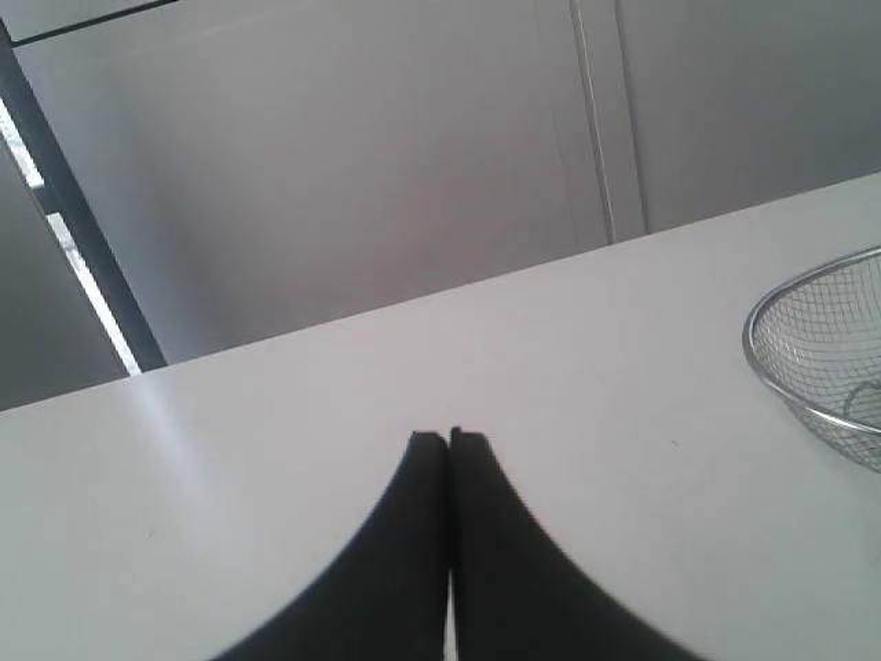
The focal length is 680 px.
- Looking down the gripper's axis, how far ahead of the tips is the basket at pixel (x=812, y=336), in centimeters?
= 30.3
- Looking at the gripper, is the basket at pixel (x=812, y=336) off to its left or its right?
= right
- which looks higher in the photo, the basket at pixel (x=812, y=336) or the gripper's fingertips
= the basket at pixel (x=812, y=336)
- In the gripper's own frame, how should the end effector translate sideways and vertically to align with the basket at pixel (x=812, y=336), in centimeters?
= 23.8 to the right, 10.4 down
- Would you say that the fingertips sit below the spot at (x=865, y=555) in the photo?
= no
